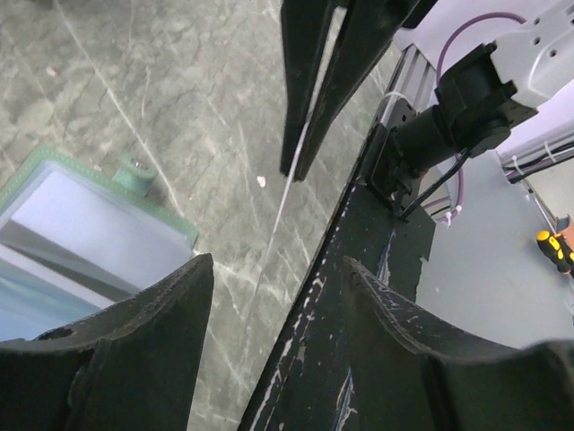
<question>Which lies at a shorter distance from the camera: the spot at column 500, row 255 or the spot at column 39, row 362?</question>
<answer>The spot at column 39, row 362.</answer>
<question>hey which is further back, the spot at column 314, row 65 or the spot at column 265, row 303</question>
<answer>The spot at column 265, row 303.</answer>
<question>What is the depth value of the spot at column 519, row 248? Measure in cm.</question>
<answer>Approximately 61.3cm.</answer>
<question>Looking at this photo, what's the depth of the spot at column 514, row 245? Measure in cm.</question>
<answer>Approximately 60.3cm.</answer>
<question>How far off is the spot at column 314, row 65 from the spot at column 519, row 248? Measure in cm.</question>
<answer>Approximately 61.2cm.</answer>
